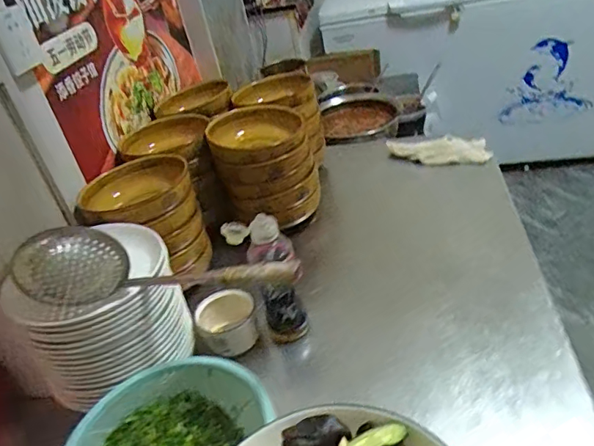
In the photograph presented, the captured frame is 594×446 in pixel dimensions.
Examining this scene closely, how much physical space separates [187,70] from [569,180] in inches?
70.40

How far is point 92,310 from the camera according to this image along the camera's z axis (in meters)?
0.69

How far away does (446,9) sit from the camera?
7.225 feet

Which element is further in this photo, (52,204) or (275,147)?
(275,147)

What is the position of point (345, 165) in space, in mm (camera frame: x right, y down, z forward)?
(131, -155, 1361)

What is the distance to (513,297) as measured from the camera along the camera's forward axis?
2.669 feet

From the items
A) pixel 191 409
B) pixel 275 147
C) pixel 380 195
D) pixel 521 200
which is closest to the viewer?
pixel 191 409

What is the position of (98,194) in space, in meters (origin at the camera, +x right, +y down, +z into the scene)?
(-0.384, -0.056, 0.978)

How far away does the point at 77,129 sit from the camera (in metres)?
0.99

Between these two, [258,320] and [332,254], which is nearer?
[258,320]

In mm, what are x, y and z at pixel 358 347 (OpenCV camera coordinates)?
(100, 203, 824)

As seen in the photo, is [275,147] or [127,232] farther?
[275,147]

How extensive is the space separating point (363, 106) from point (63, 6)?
907 millimetres

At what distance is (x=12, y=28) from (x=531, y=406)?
0.95 metres

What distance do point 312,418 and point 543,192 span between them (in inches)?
86.40

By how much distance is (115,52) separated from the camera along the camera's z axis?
106.7 centimetres

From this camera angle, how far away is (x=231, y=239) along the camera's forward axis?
0.73m

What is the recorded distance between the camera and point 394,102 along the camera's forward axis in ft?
5.09

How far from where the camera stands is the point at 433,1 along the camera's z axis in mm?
2248

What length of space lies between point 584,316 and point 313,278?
3.727ft

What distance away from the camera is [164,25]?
4.549ft

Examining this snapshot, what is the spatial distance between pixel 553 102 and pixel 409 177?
1.40m

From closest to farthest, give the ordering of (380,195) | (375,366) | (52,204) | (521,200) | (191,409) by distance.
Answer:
(191,409) < (375,366) < (52,204) < (380,195) < (521,200)
